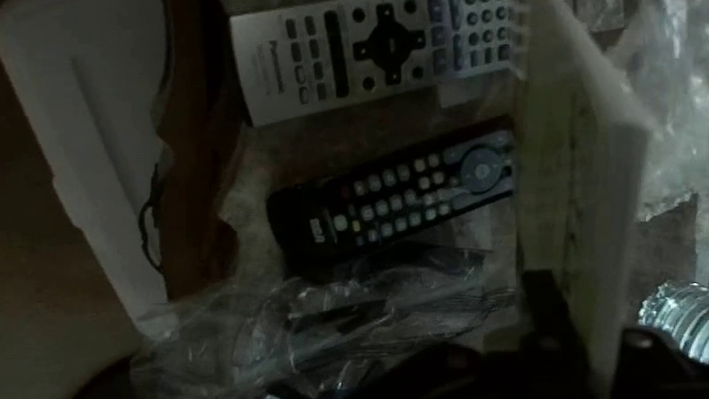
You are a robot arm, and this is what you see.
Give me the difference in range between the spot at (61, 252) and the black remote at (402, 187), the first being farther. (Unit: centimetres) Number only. 52.2
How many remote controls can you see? There are two remote controls.
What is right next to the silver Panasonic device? A black remote control
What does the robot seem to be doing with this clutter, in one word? Sorting
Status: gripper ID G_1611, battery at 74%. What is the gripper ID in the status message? G_1611
